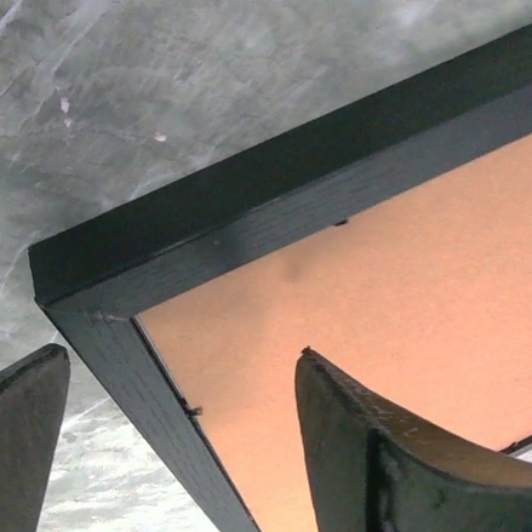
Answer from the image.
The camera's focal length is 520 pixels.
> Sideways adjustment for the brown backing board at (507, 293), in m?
Right by 0.141 m.
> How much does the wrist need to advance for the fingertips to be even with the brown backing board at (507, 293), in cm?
Approx. 6.6 cm.
